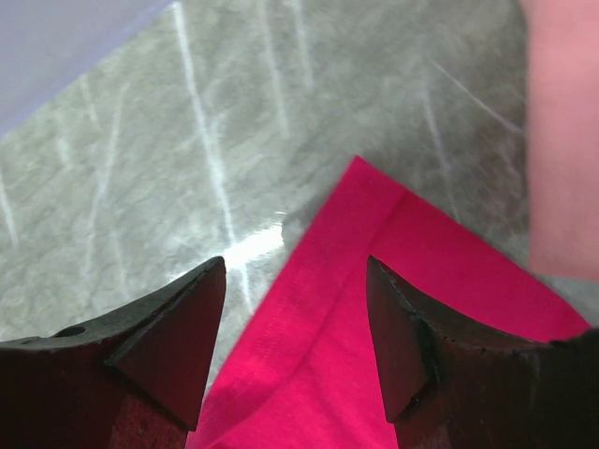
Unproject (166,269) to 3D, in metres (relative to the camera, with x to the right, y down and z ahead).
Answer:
(-0.081, 0.027, 0.212)

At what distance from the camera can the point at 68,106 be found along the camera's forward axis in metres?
0.209

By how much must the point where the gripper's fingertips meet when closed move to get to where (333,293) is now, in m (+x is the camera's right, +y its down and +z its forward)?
(0.019, 0.018, 0.041)

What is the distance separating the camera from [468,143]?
168mm

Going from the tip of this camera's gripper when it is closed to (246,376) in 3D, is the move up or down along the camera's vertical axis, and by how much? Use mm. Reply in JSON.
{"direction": "down", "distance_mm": 69}

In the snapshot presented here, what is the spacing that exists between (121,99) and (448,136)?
0.174 meters

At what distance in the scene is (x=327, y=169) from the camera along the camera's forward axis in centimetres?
18.4

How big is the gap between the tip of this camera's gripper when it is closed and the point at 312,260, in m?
0.042

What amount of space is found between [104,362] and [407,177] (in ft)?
0.486

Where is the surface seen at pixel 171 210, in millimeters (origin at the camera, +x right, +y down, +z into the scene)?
(-76, -7, 206)

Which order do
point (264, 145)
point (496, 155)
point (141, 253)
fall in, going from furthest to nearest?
point (141, 253)
point (264, 145)
point (496, 155)

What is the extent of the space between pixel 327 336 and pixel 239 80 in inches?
5.51

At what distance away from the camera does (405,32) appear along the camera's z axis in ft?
0.547

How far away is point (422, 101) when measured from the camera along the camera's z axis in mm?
170

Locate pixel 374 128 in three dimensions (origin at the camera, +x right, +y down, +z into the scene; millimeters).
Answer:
(33, -45, 176)

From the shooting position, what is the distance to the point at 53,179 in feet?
0.719

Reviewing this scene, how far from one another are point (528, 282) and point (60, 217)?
10.30 inches

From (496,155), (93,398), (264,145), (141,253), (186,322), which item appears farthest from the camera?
(141,253)

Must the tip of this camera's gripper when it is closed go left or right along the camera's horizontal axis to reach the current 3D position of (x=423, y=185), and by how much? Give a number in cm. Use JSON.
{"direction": "right", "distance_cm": 6.1}

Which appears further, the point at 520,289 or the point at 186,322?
the point at 520,289

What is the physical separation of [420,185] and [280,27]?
0.337 ft

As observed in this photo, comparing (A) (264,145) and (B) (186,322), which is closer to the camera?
(B) (186,322)

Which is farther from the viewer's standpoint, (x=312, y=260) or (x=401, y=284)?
(x=312, y=260)

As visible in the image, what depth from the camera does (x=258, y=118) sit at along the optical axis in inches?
7.37

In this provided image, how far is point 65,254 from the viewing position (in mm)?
226

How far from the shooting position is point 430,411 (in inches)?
2.76

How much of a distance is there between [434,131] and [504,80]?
0.118 feet
